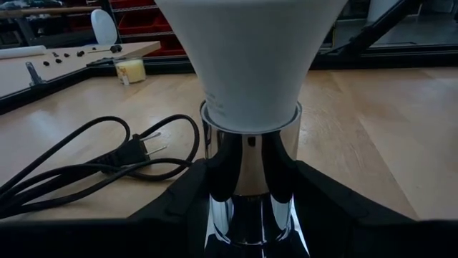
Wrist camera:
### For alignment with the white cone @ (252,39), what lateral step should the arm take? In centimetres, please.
Left 0.5 cm

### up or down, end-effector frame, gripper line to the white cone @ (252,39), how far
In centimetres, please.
Up 5.7 cm

